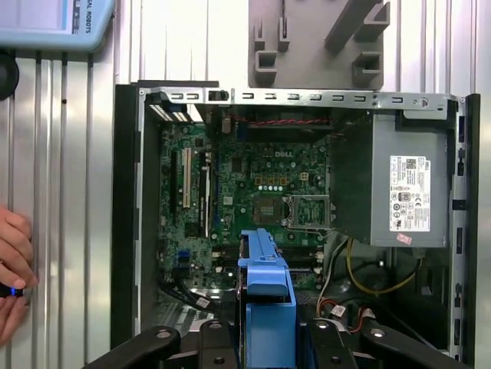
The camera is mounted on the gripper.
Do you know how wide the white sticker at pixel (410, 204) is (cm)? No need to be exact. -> 4 centimetres
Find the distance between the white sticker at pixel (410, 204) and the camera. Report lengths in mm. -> 312 millimetres
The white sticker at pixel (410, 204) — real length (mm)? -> 77 millimetres
